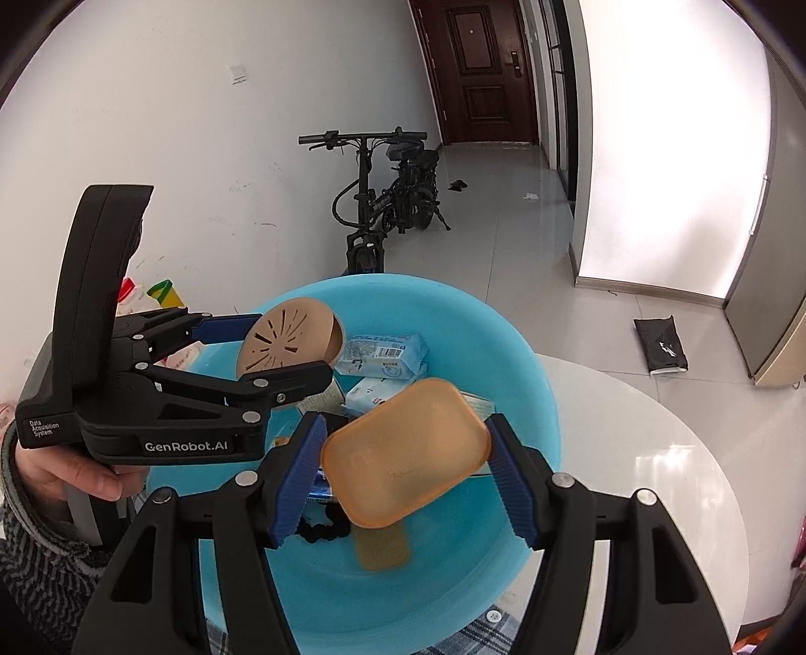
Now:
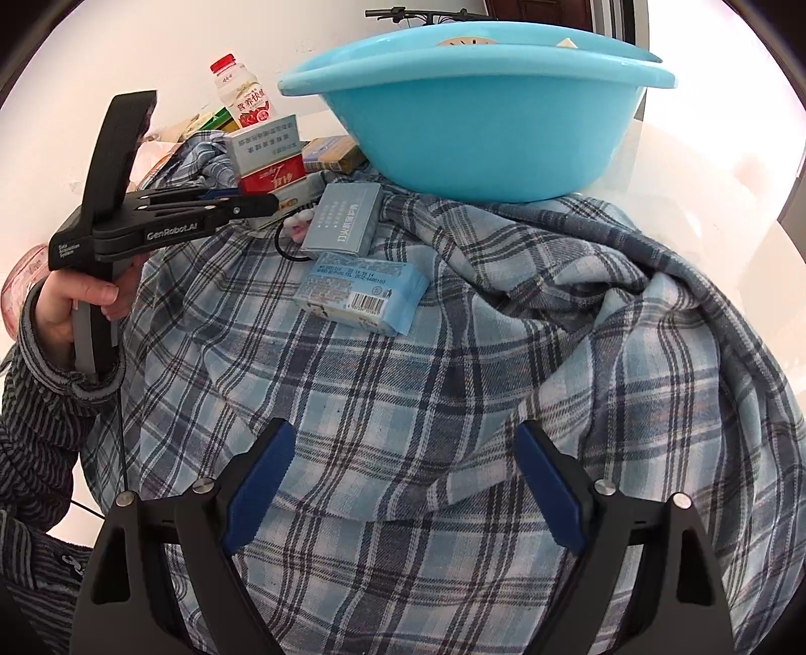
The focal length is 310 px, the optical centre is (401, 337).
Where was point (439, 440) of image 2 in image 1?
out of view
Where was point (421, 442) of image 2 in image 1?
out of view
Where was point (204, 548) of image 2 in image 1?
on the gripper
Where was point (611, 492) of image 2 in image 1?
on the gripper
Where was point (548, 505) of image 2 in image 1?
on the gripper
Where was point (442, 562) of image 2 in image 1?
out of view
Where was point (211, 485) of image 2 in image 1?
on the gripper
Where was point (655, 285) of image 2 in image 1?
out of view
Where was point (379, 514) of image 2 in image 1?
out of view
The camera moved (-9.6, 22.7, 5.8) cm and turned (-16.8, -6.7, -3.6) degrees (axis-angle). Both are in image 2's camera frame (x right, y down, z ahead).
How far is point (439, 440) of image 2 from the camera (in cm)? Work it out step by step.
Match in image 1: out of view, so can't triangulate
Depth: about 15.0 cm
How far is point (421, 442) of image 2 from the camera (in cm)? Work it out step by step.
Match in image 1: out of view, so can't triangulate
Depth: about 15.2 cm
